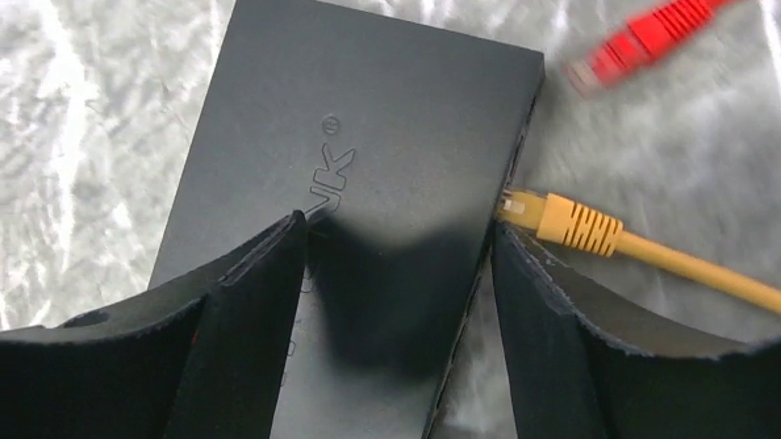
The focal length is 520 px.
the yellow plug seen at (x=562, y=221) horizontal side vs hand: Right
